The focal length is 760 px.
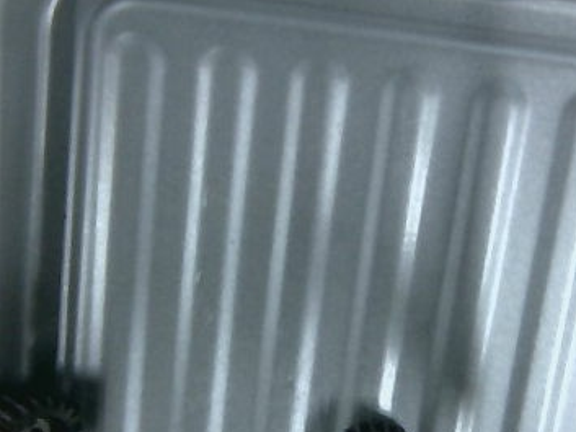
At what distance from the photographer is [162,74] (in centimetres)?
17.4

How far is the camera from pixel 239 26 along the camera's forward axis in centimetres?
17.1

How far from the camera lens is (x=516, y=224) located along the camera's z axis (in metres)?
0.171

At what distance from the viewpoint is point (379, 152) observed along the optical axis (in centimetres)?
17.2

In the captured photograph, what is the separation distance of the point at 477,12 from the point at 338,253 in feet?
0.200

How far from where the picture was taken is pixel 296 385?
0.181 m

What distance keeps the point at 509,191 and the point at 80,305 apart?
0.104 meters

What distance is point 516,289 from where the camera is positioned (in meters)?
0.174

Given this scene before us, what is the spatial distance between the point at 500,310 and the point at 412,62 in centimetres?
6.0

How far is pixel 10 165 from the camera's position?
0.584ft

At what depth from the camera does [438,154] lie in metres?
0.171

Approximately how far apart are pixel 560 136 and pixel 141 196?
96 mm

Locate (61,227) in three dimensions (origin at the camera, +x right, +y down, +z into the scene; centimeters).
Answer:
(-5.2, 0.3, 18.0)

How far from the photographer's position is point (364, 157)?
0.172 m

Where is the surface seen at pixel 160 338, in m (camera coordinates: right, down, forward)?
(-0.030, 0.029, 0.182)

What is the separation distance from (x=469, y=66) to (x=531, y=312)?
5.8cm

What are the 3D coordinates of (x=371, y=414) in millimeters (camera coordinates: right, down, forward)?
(20, 48, 180)

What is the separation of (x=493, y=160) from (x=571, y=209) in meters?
0.021
